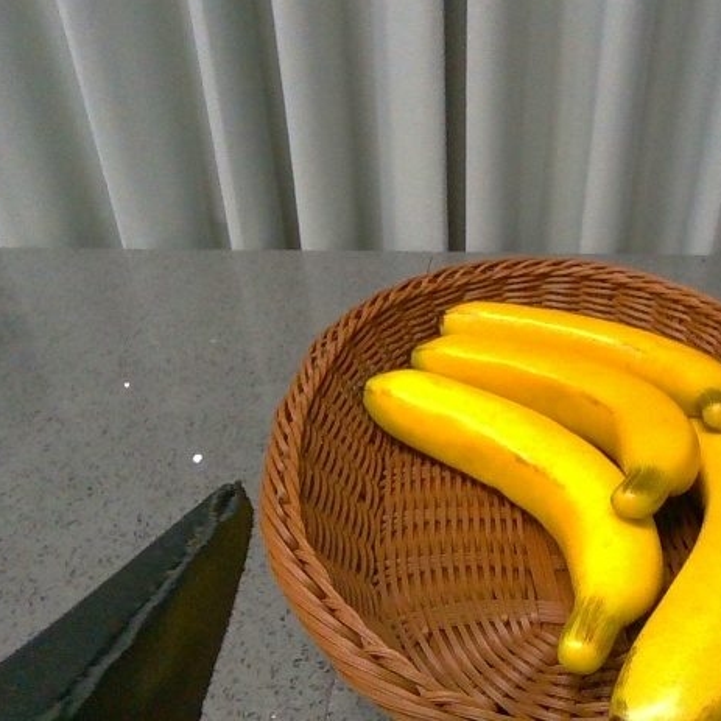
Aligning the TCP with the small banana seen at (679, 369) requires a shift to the right.
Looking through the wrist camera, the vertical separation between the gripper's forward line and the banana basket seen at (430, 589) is 5.9 inches down.
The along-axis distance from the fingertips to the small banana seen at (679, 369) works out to 8.2 inches.
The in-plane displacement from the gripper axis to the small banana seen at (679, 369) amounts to 4.9 inches right and 4.1 inches down.
